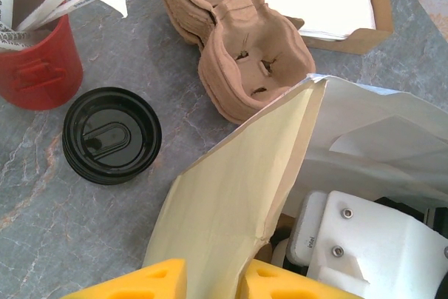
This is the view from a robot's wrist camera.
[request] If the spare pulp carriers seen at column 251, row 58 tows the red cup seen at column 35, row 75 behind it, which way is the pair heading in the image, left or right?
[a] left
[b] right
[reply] b
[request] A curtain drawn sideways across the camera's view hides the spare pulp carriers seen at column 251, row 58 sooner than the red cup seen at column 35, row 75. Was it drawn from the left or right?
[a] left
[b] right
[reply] b
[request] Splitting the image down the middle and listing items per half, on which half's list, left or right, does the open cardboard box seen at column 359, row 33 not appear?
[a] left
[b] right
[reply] a
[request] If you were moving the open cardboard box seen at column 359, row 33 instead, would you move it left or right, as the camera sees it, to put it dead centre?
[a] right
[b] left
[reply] b
